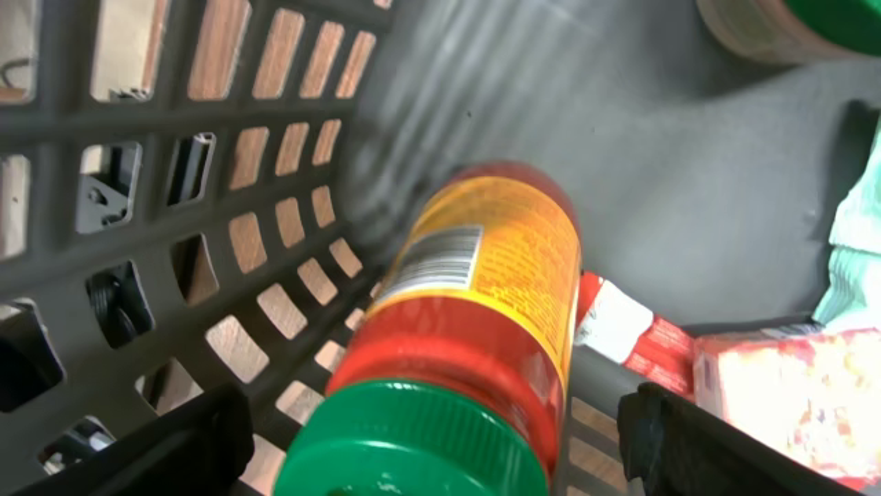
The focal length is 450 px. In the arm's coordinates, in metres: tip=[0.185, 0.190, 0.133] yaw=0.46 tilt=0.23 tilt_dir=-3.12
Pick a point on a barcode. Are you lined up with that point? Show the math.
Barcode: at (435, 267)
Where the gripper would land: (494, 237)
Offset right in the image ≈ -0.003 m
Offset up in the image ≈ 0.028 m, ignoring height (the point only appears below the landing spot because of the viewpoint)
Image right, in the arm's axes = (cos(yaw), sin(yaw)) = (cos(0.46), sin(0.46)) = (0.896, 0.444)
Image up, in the arm's axes = (-sin(yaw), cos(yaw)) = (-0.444, 0.896)
Move = offset right × image right + offset up × image up = -0.003 × (0.896, 0.444) + 0.028 × (-0.444, 0.896) = (-0.015, 0.024) m
New position = tip + move = (0.185, 0.190) + (-0.015, 0.024) = (0.170, 0.214) m
Length of the move = √((-0.015)² + 0.024²) = 0.028 m
Lined up (within 0.02 m)? 0.028 ≥ 0.02, so no
